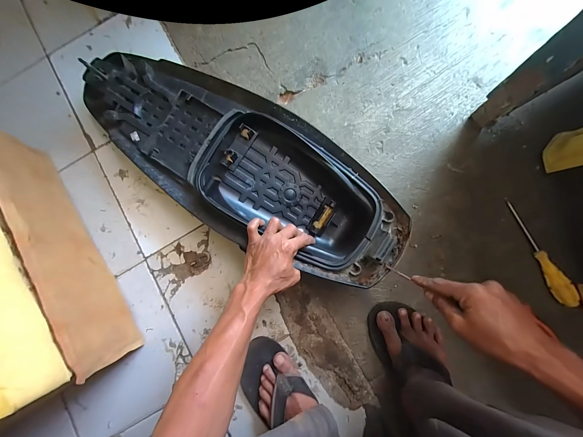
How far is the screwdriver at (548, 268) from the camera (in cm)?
47.5
